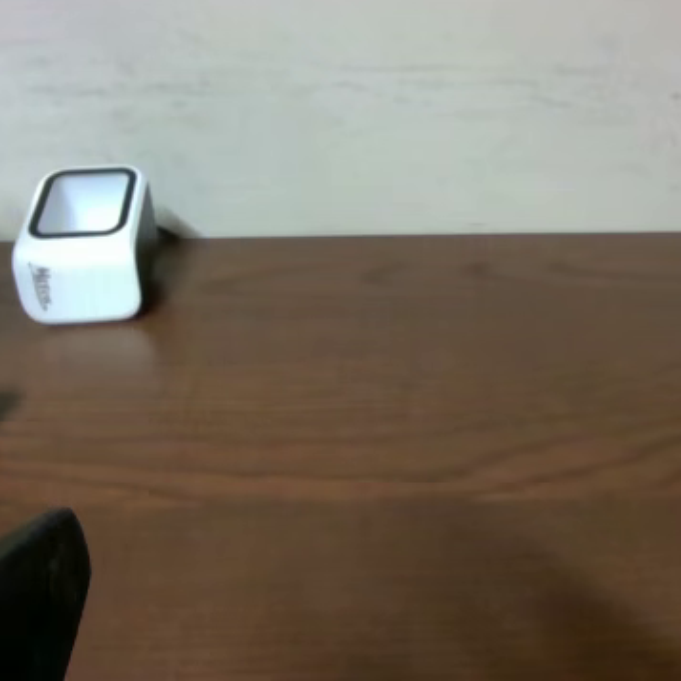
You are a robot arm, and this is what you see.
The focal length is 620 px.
[request] my fingertips and the small white box at pixel [84, 243], less than 10 inches apart? Reply YES or NO.
[reply] NO
